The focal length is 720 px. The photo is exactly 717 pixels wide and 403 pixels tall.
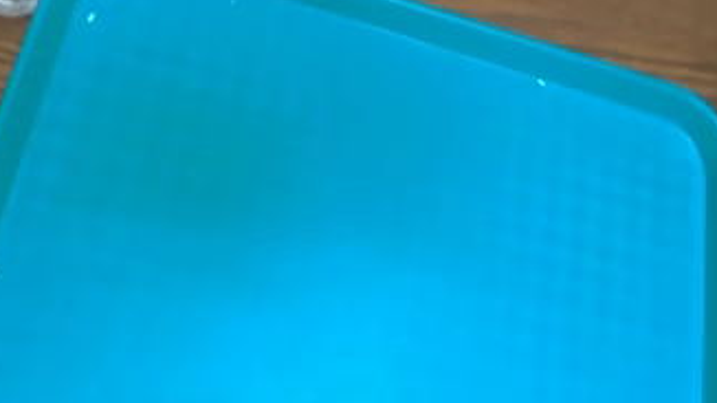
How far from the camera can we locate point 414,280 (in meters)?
0.377

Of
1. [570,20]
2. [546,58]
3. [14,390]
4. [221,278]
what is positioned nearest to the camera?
[14,390]

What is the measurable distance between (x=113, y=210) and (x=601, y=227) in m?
0.271

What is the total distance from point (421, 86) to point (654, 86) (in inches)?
5.83

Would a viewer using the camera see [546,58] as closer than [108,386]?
No

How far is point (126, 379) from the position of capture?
0.321 metres

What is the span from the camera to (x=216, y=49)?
39.5 cm

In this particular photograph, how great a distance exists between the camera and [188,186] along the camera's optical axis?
363mm

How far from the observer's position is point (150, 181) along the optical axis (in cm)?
35.8

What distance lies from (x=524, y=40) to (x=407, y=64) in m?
0.072

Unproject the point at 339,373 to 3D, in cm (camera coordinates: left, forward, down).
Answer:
(0.9, 34.9, 8.5)

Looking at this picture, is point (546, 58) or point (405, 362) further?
point (546, 58)

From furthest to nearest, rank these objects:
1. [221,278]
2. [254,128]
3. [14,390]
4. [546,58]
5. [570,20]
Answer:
1. [570,20]
2. [546,58]
3. [254,128]
4. [221,278]
5. [14,390]

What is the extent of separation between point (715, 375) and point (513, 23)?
0.792 feet

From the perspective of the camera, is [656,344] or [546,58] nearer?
[656,344]

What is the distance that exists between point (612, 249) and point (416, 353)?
138mm

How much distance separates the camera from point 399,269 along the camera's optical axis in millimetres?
377

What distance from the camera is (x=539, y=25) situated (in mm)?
466

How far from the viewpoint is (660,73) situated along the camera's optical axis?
47.9 cm

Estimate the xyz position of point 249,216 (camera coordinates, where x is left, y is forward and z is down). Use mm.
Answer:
(56, 365, 8)

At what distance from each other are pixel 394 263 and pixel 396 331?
1.43 inches

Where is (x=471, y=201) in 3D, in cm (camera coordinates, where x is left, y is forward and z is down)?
(-6.3, 40.3, 0.1)

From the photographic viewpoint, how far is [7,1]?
372 millimetres
